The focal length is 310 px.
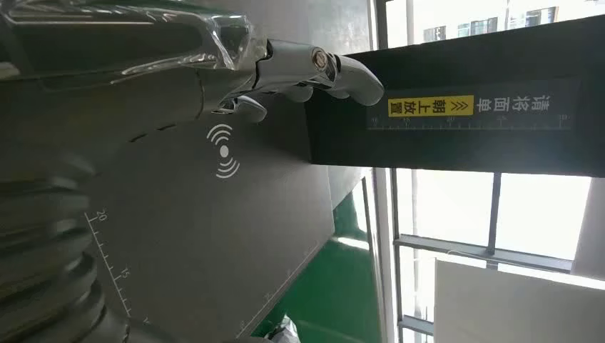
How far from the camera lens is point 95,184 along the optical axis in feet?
0.600
